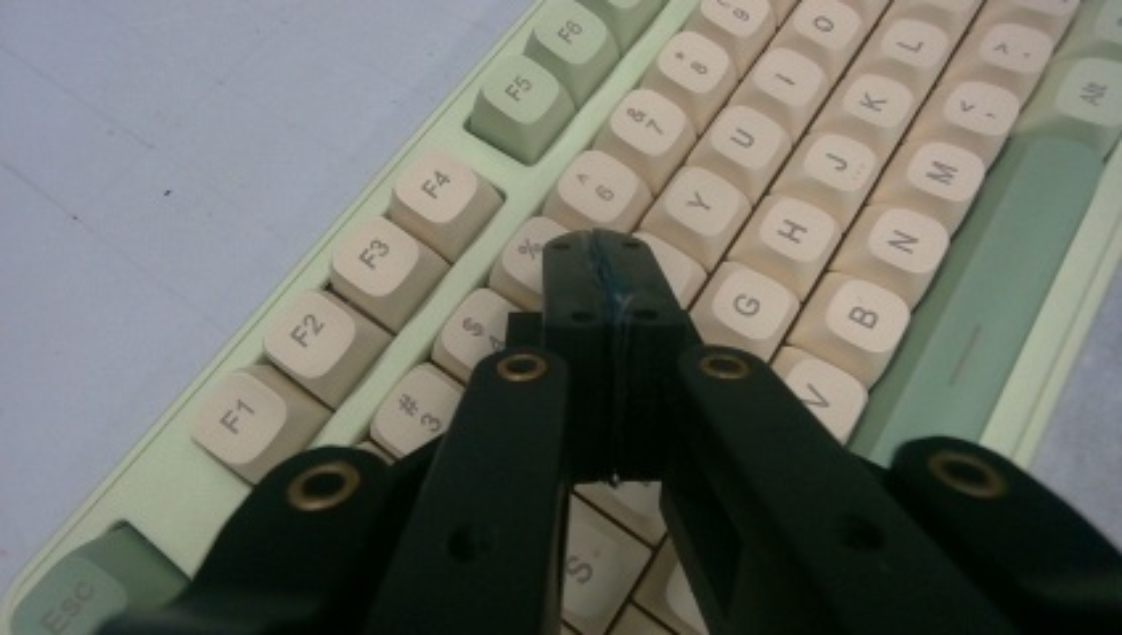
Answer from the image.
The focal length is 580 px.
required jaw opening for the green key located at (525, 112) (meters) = 0.018
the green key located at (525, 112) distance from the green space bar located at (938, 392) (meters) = 0.097
